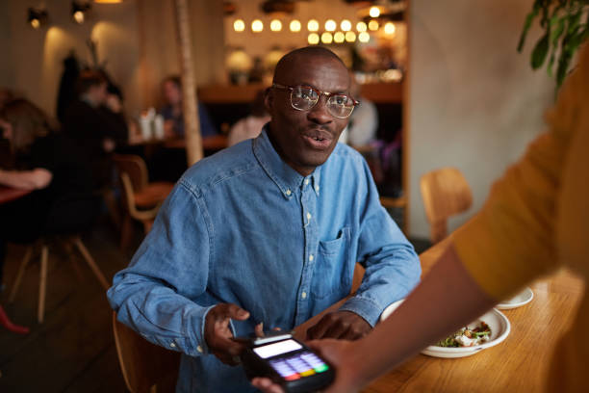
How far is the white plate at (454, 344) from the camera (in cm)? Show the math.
Endpoints: (379, 321), (510, 333)
Physical size ≈ 28.3 cm
Apparent size = sqrt((510 - 379)^2 + (333 - 321)^2) = 132 px
Focal length ≈ 480 px
Depth = focal length * physical size / apparent size = 480 * 28.3 / 132 = 102.9 cm
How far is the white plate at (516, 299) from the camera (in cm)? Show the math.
Endpoints: (499, 309), (532, 290)
Physical size ≈ 9.6 cm
Apparent size = sqrt((532 - 499)^2 + (309 - 290)^2) = 38 px
Depth = focal length * physical size / apparent size = 480 * 9.6 / 38 = 121.3 cm
